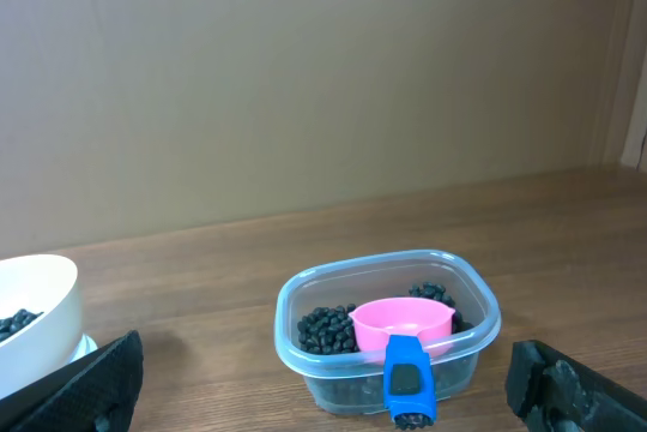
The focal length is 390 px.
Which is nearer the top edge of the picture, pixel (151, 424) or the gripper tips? The gripper tips.
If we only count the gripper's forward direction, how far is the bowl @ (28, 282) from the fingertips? Around 232 millimeters.
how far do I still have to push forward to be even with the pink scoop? Around 175 millimeters.
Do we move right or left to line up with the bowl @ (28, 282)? Left.
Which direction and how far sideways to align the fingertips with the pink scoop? Right 66 millimeters.
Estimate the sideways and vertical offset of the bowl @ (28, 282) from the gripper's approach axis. Left 290 millimeters, then down 138 millimeters.
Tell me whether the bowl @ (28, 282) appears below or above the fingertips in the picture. Above.
